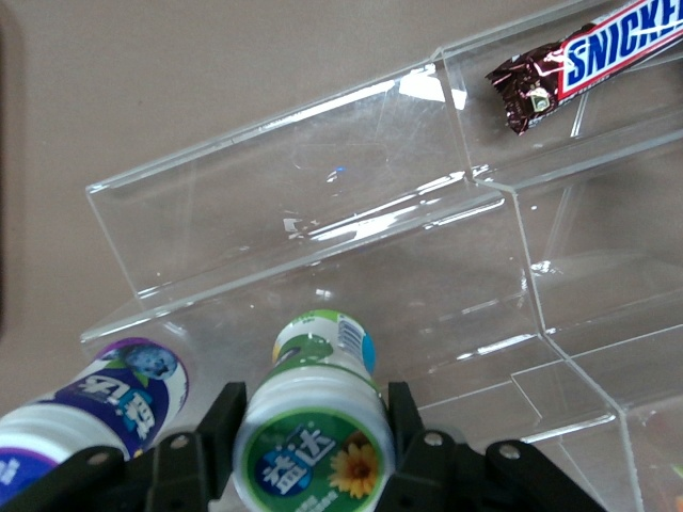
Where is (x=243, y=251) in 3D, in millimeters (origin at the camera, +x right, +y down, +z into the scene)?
(-73, -4, 295)

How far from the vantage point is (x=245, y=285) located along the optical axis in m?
0.30

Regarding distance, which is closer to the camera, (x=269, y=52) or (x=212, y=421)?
(x=212, y=421)

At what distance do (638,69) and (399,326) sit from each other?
0.23 m

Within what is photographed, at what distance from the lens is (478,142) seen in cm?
27.7

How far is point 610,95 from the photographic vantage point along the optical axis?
0.27 meters

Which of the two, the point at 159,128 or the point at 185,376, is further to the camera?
the point at 159,128

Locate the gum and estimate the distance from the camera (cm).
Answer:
(312, 449), 13.1 cm

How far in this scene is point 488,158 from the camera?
0.28m

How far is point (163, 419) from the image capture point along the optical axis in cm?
19.1

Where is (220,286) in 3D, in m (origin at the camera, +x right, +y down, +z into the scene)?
(-0.092, 0.022, 0.300)

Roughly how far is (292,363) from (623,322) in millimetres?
263

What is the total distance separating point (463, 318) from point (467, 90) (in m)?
0.16

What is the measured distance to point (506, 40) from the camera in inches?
10.40

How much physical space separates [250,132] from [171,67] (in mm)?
67

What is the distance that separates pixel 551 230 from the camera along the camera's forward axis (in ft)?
0.94

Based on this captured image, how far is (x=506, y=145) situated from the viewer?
0.907 ft

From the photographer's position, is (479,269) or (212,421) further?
(479,269)
